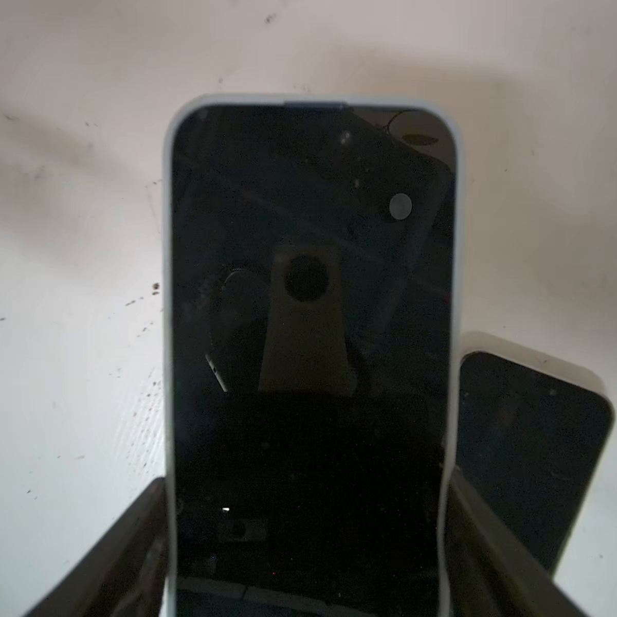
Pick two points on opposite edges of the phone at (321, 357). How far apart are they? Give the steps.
Actual size ≈ 7.1 cm
Opposite edges: (166, 355), (450, 359)
Size in pixels = √((450 - 166)² + (359 - 355)²) = 284 px
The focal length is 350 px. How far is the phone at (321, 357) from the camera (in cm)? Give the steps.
Distance from the camera = focal length · actual size / size in pixels = 350 · 7.1 / 284 = 8.8 cm
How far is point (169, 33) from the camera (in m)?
0.213
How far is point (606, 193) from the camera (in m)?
0.170
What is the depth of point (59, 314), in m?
0.223
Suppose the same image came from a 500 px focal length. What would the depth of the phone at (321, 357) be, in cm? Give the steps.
Distance from the camera = focal length · actual size / size in pixels = 500 · 7.1 / 284 = 12.5 cm
